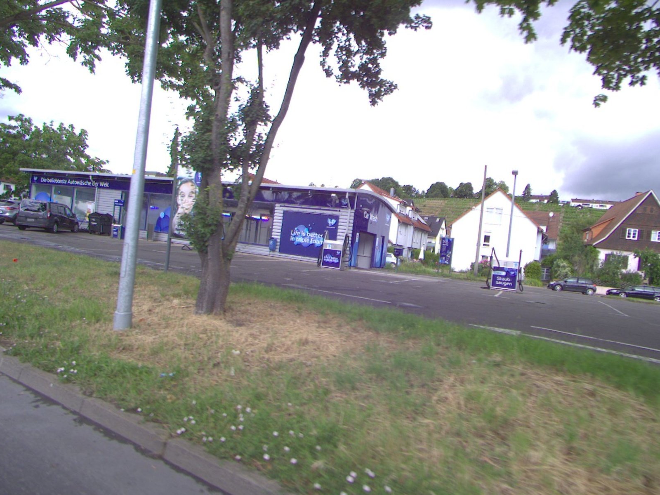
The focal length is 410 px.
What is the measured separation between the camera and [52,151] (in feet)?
149

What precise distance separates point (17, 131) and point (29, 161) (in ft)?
16.1

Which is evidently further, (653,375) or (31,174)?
(31,174)

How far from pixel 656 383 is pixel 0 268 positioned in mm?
10512

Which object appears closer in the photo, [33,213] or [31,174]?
[33,213]

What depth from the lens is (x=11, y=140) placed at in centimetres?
4100

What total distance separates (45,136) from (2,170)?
5.19 metres

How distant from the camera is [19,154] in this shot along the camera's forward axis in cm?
4302

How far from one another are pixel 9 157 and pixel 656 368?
168 feet

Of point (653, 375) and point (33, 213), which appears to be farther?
point (33, 213)

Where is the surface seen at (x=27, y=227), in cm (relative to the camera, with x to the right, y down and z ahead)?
(-1748, -110, 2500)

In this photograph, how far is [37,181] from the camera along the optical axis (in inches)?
1312

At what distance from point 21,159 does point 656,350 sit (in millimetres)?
48123

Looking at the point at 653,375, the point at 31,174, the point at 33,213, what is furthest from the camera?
the point at 31,174

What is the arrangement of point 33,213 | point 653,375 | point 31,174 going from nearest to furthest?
point 653,375 → point 33,213 → point 31,174

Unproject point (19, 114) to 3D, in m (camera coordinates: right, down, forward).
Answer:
(-30.39, -12.48, 42.66)

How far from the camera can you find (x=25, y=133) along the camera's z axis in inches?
1661

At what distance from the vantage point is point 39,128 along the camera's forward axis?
47.2 m

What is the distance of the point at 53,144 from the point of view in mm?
46199

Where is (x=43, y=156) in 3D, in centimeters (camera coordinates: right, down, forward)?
(-3025, -924, 4578)

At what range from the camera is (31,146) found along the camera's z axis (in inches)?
1617

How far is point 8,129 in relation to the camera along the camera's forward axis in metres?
41.4

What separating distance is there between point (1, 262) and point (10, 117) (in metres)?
43.2
